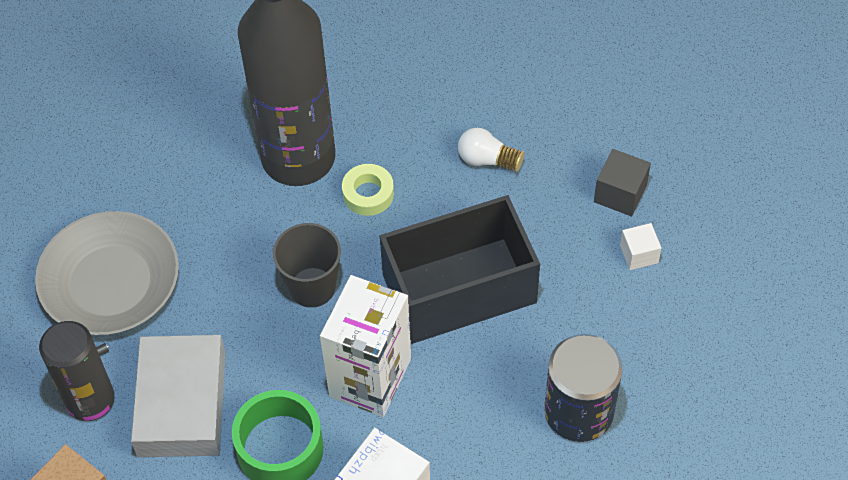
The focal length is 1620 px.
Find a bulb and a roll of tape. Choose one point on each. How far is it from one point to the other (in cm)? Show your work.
Bulb: pixel (487, 150), depth ≈ 185.3 cm
Roll of tape: pixel (271, 409), depth ≈ 170.6 cm
Offset across the image ≈ 36.5 cm
Depth offset = 185.3 - 170.6 = 14.7 cm
Straight-line distance = √(offset across the image² + depth offset²) = √(36.5² + 14.7²) = 39.3 cm
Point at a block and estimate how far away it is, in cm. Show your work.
Pixel: (622, 182)
Opposite edges: (612, 208), (631, 155)
Size in the image = √((631 - 612)² + (208 - 155)²) = 56 px
Physical size ≈ 6.3 cm
Distance = focal length × physical size / size in the image = 1620 × 6.3 / 56 = 182.2 cm
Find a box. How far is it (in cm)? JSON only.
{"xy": [366, 345], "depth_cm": 160.6}
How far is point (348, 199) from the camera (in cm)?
184.2
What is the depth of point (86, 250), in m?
1.83
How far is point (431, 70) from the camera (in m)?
1.96
